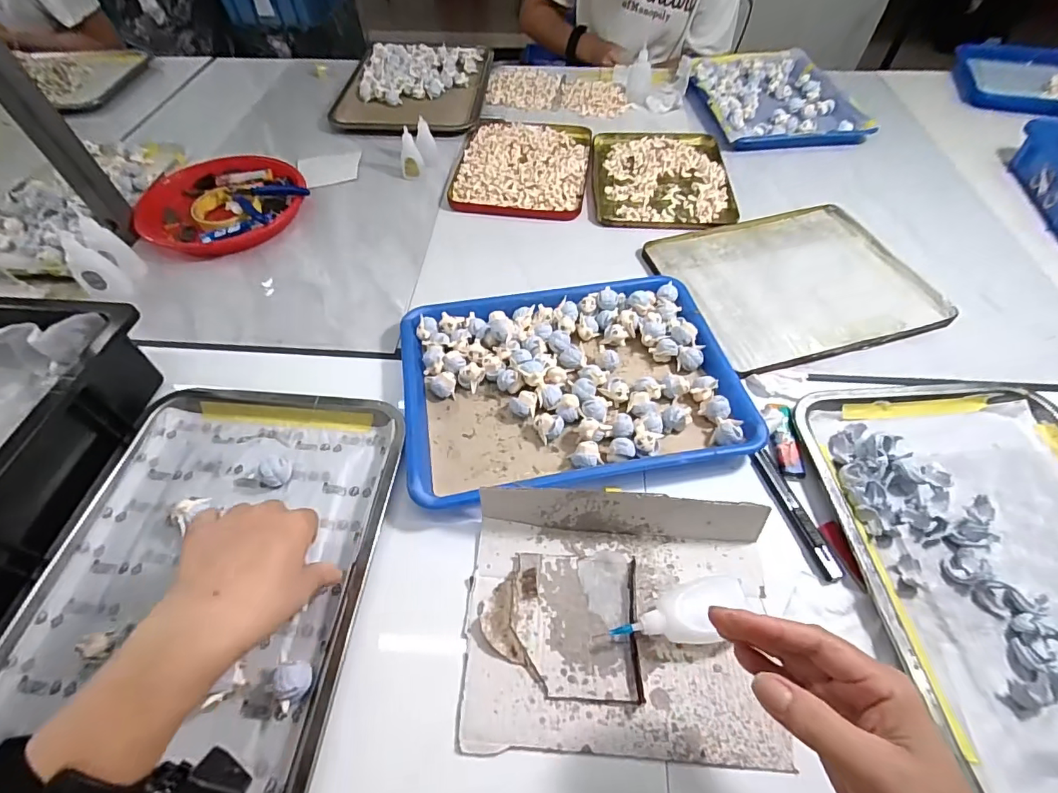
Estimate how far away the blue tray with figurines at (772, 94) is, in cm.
85.3
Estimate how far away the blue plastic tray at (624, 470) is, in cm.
50.2
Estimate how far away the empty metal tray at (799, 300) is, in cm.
60.4
